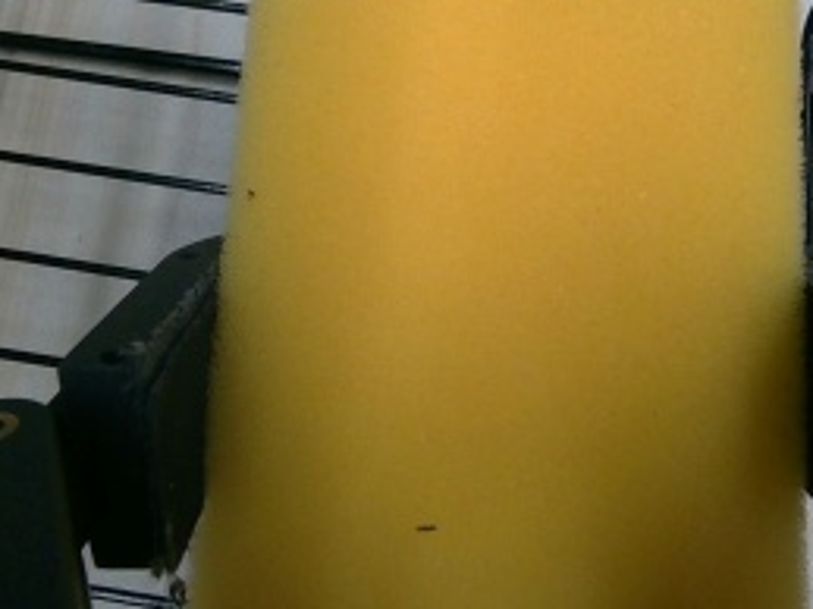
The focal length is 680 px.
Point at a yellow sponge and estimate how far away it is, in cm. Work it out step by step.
Position in the image: (510, 406)
Endpoints: (230, 233), (798, 233)
Span in pixels = 798 - 230 = 568 px
True span: about 6.7 cm
Distance = focal length * true span / span in pixels = 680 * 6.7 / 568 = 8.0 cm
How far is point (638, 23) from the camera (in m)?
0.08
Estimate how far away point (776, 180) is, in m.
0.08
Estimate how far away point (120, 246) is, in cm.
15.4
